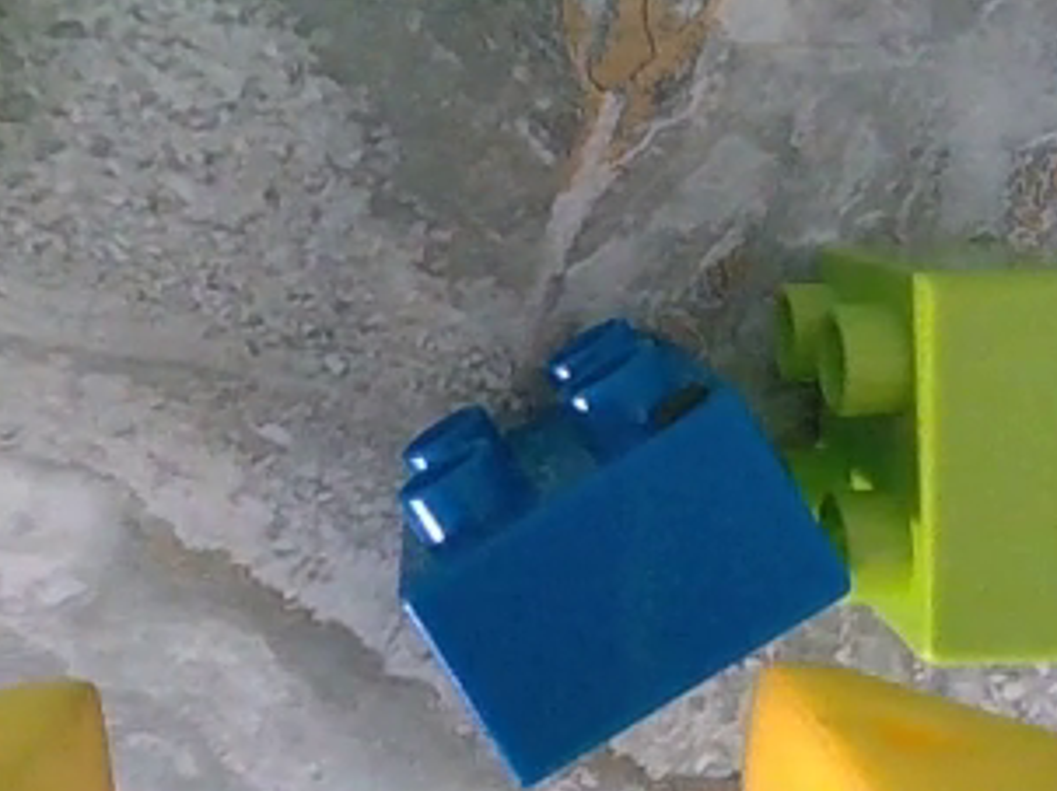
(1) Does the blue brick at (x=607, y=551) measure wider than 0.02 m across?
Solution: yep
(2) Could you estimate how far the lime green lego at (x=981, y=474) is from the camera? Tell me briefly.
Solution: 0.107 m or so.
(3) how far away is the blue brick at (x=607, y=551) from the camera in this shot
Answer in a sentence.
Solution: The blue brick at (x=607, y=551) sits about 0.108 m away.
